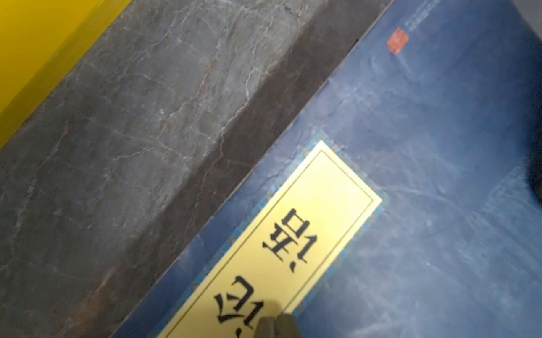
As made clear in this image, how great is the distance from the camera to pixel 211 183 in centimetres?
13.5

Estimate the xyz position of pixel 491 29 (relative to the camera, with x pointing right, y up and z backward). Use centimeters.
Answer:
(7.8, 4.6, -10.1)

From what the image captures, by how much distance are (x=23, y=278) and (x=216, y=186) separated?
100 mm

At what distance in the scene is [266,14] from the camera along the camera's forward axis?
0.142 m

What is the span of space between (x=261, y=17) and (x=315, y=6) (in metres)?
0.027

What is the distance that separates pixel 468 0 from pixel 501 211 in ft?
0.232

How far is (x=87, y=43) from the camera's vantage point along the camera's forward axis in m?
0.138

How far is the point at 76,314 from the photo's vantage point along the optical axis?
131 millimetres

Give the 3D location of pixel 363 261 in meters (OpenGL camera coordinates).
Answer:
(0.032, -0.030, -0.098)

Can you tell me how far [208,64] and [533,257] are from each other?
0.500ft

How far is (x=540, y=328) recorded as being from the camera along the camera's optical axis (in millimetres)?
100

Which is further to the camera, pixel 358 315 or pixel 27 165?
pixel 27 165

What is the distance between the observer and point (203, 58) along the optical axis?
14.0cm

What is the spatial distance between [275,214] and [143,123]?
0.084 m

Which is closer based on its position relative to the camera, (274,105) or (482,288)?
(482,288)

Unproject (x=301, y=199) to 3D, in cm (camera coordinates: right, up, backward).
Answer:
(1.0, -1.0, -9.6)

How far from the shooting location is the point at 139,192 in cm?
13.5

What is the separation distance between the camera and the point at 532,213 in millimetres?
102

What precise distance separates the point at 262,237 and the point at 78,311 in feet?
0.337

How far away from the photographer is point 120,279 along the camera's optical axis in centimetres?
13.2

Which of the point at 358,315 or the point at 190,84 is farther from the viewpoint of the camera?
the point at 190,84
